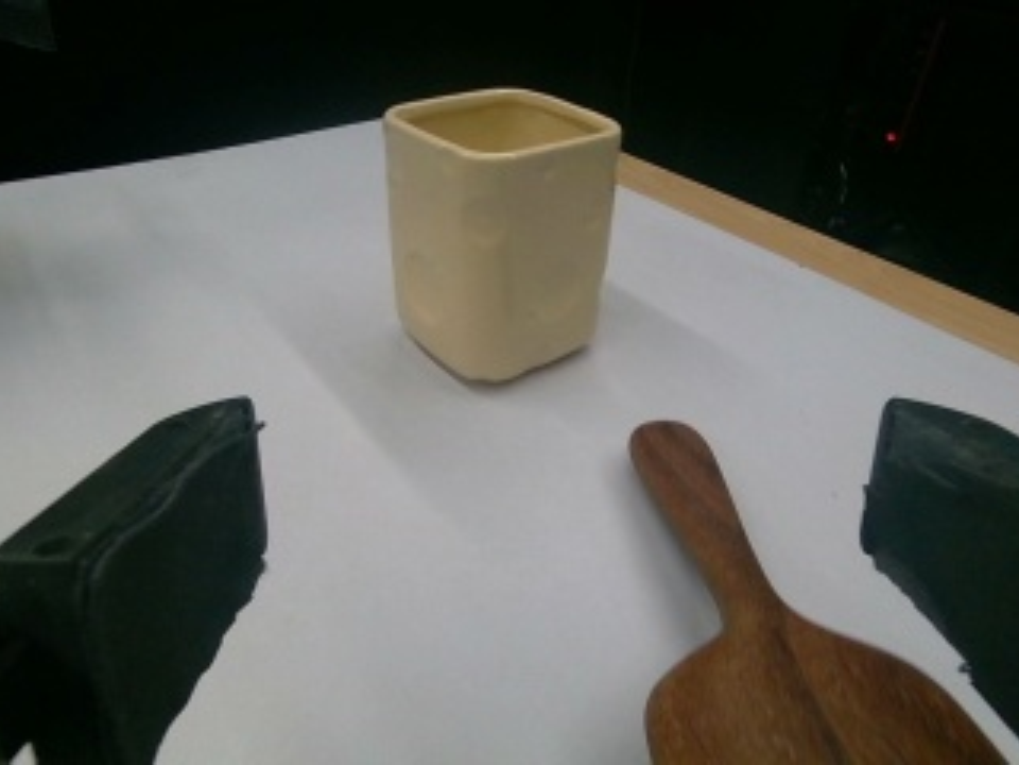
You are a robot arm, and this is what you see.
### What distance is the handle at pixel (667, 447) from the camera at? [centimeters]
25.8 cm

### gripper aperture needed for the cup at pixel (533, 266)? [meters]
0.094 m

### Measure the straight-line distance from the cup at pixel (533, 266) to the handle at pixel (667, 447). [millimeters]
92 mm

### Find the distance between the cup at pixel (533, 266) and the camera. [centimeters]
28.8 cm

